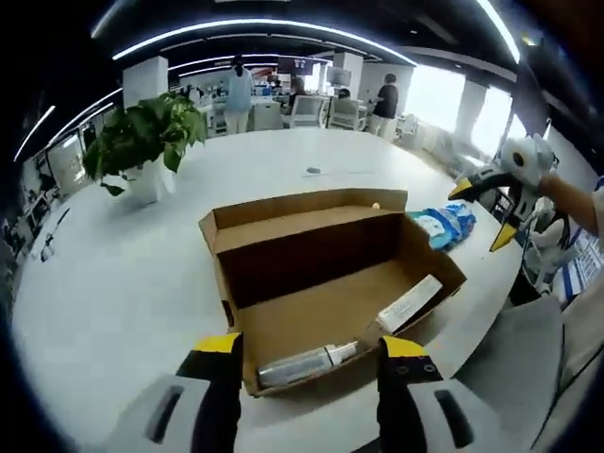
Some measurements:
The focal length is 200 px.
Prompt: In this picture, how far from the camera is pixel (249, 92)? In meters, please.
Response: Around 1.869 m

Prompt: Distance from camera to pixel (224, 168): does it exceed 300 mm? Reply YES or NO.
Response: YES

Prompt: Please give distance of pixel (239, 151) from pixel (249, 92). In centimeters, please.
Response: Around 203.4 cm

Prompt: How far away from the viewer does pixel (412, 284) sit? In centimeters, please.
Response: Around 30.5 cm

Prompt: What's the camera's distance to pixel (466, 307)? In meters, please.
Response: Around 0.281 m

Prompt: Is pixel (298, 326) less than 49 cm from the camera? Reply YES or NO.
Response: YES

